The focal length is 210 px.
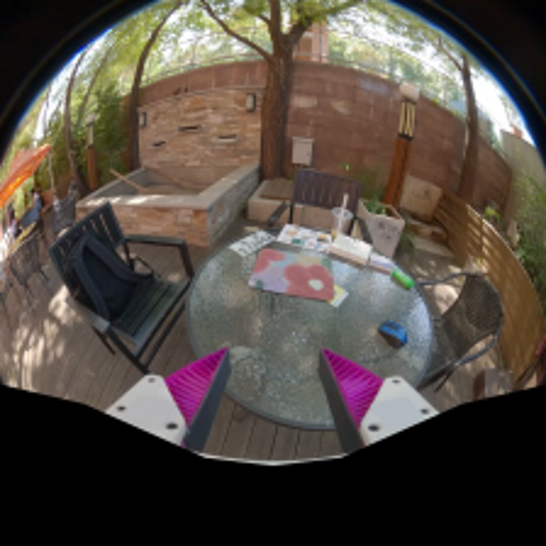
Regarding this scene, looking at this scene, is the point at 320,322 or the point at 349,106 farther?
the point at 349,106

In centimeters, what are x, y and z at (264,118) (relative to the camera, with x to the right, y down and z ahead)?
(-13.1, -228.1, 254.8)

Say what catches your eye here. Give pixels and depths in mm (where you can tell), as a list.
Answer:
- low brick bench (184, 208): 1797 mm
- brick wall (242, 127): 2764 mm
- tree (279, 86)
- round glass table (269, 342)
- dark chair (118, 274): 842 mm
- wooden fence (500, 257)

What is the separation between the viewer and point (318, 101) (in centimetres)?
246.5

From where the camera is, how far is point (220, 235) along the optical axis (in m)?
2.237

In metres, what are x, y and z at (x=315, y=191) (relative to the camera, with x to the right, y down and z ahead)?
(0.298, -0.572, 1.412)

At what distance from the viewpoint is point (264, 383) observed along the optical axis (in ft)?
1.321

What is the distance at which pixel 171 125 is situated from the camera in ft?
9.076

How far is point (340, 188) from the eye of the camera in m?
1.360

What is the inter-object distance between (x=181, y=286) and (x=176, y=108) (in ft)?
11.536

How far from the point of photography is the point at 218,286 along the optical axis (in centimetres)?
61.7

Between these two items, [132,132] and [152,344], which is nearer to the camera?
[152,344]

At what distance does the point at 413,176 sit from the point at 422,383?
11.581ft

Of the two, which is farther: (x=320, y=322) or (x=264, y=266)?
(x=264, y=266)

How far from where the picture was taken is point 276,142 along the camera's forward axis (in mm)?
2825

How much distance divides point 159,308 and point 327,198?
1272 mm

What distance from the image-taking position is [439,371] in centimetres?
69.2

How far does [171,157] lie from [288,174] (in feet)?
7.174
